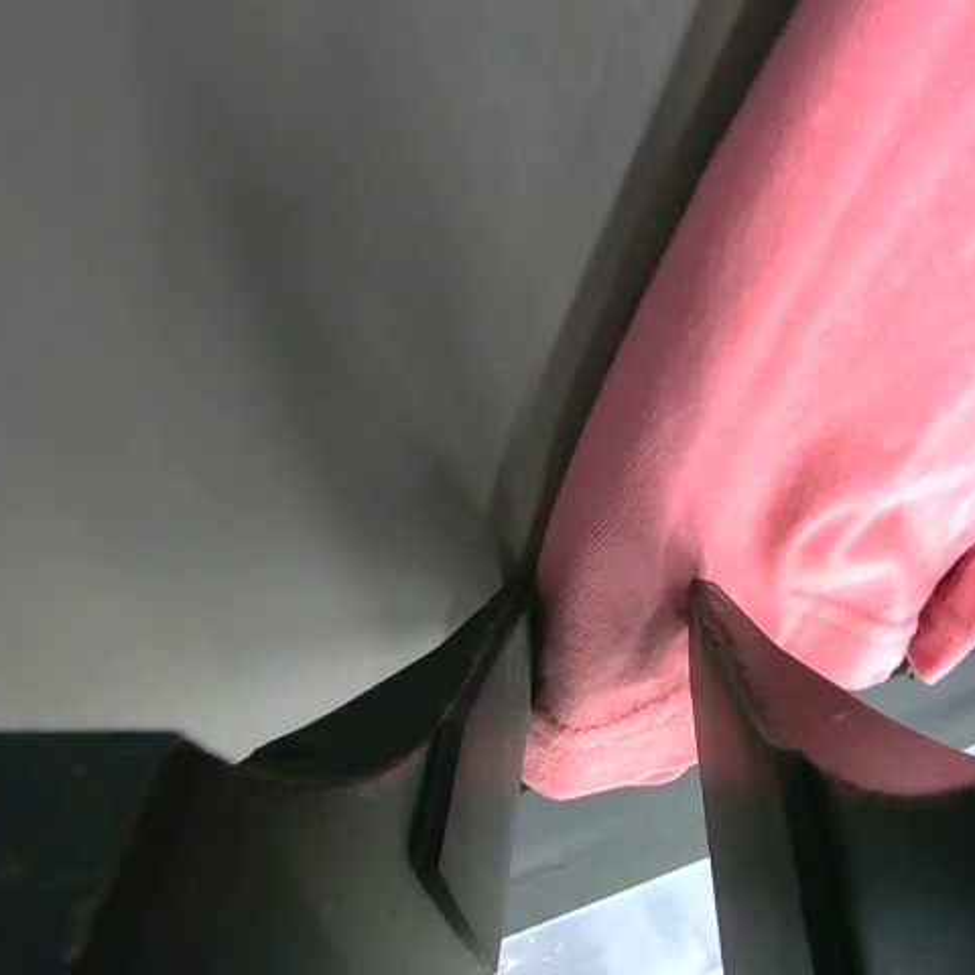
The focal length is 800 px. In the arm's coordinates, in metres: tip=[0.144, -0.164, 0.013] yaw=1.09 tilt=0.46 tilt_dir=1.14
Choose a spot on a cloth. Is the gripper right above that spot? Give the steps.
Cloth: at (931, 350)
Going straight down, the gripper lands at: (606, 590)
Offset right in the image ≈ 0.064 m
Offset up in the image ≈ 0.035 m
Image right, in the arm's axes = (cos(yaw), sin(yaw)) = (cos(1.09), sin(1.09)) = (0.462, 0.887)
Image up, in the arm's axes = (-sin(yaw), cos(yaw)) = (-0.887, 0.462)
Move = offset right * image right + offset up * image up = 0.064 * (0.462, 0.887) + 0.035 * (-0.887, 0.462) = (-0.001, 0.073) m
Target = tip + move = (0.144, -0.164) + (-0.001, 0.073) = (0.143, -0.091) m
Length of the move = sqrt((-0.001)^2 + 0.073^2) = 0.073 m
Lined up (within 0.02 m)? 0.073 >= 0.02, so no
